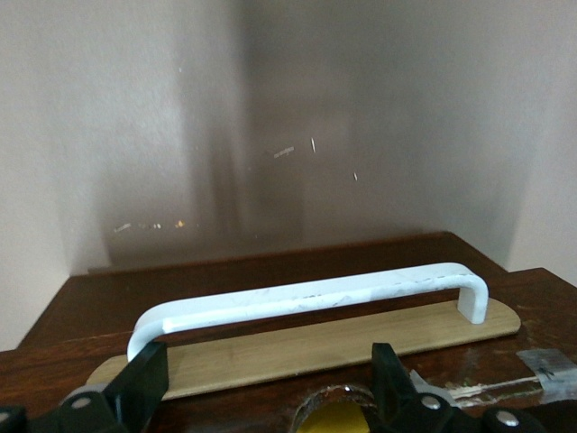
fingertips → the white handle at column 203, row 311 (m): 0.042
